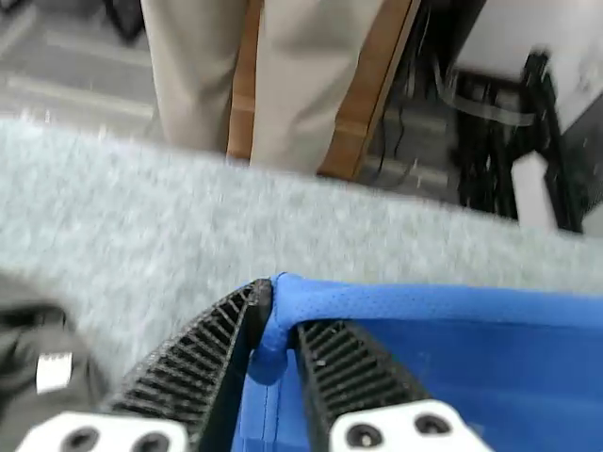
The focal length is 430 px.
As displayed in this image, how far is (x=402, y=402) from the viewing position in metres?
0.08

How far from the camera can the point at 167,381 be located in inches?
3.45

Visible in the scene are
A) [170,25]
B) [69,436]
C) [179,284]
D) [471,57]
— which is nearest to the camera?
[69,436]

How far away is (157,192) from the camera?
0.34 meters

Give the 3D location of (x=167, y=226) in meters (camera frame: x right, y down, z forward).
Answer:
(-0.092, 0.004, 0.320)

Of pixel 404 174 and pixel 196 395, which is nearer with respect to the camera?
pixel 196 395

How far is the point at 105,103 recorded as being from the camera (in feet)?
4.21

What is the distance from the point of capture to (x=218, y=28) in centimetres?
56.1

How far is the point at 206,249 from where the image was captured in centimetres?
31.1

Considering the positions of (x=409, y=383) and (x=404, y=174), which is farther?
(x=404, y=174)

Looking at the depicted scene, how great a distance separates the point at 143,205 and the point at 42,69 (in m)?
1.31

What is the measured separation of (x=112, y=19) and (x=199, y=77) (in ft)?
3.60

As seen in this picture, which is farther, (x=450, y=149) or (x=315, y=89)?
(x=450, y=149)

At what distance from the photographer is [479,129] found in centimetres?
116.8

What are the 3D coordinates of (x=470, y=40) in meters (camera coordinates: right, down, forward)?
(0.465, -0.467, 1.115)

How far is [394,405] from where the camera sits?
0.08 meters

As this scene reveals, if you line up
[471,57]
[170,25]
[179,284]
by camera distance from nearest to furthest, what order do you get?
[179,284] → [170,25] → [471,57]

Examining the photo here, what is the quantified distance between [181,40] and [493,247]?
18.11 inches

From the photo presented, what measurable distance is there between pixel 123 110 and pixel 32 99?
0.28 meters

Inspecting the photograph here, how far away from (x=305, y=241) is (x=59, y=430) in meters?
0.25

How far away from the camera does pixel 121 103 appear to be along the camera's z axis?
1284mm

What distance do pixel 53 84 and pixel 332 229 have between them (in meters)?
1.32

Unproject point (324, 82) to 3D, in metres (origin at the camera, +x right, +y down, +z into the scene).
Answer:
(0.045, -0.186, 0.573)
